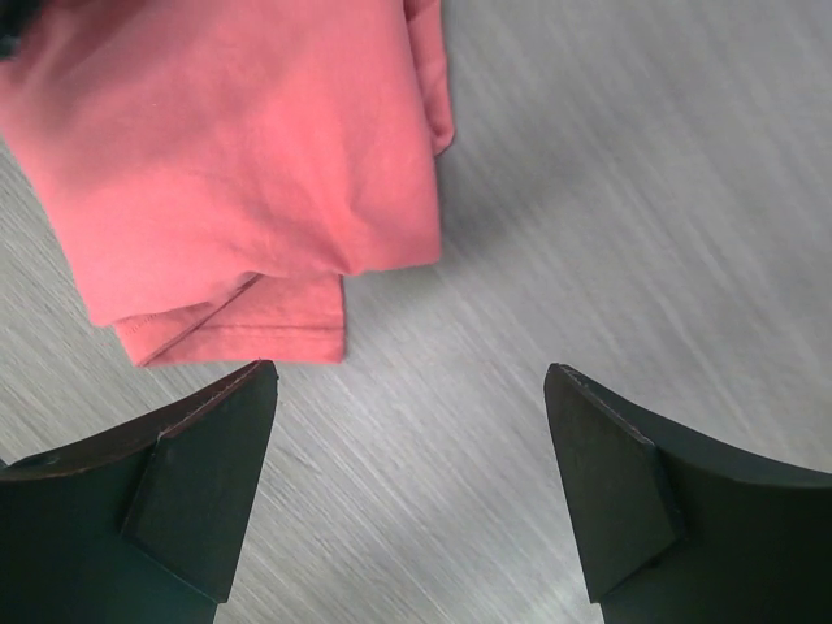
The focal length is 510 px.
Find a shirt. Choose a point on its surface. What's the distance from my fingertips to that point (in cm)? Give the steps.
Where the fingertips would meet: pixel (408, 373), depth ≈ 14.9 cm
Shirt: pixel (235, 170), depth ≈ 23.0 cm
Forward = object depth − fingertip depth = 23.0 − 14.9 = 8.1 cm
Right of the fingertips ≈ -8.0 cm
Down from the fingertips ≈ -8.2 cm
Distance = √(forward² + right² + down²) = √(8.1² + (-8.0)² + (-8.2)²) = 14.0 cm
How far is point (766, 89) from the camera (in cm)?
25.5
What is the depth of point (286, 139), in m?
0.232
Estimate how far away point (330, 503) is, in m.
0.316
